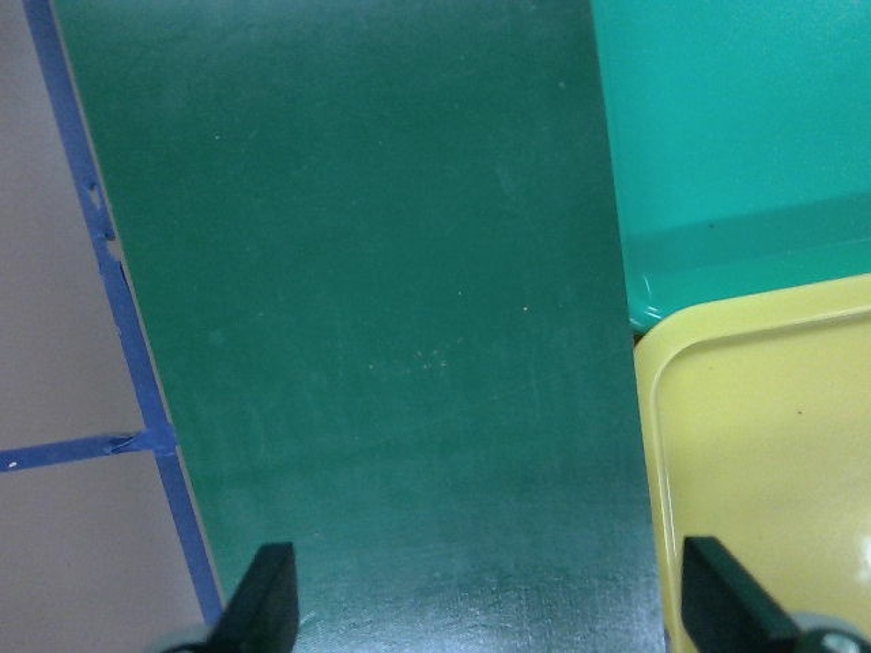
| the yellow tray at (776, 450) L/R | Right. |
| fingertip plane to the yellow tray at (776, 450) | 0.125 m. |
